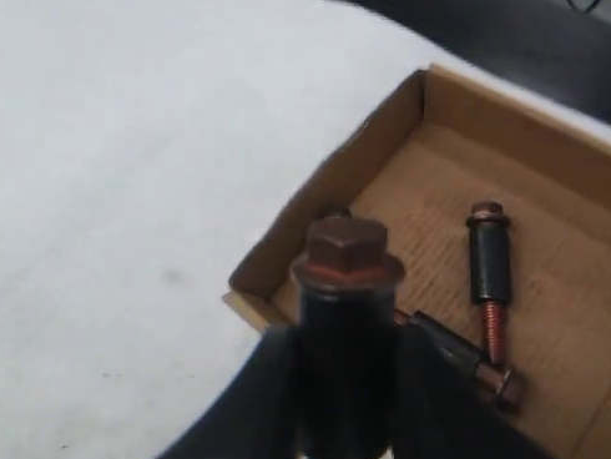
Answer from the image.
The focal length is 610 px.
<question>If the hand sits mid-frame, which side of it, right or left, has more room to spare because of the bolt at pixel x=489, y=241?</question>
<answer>left</answer>
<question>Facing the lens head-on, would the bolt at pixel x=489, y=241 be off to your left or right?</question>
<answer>left</answer>
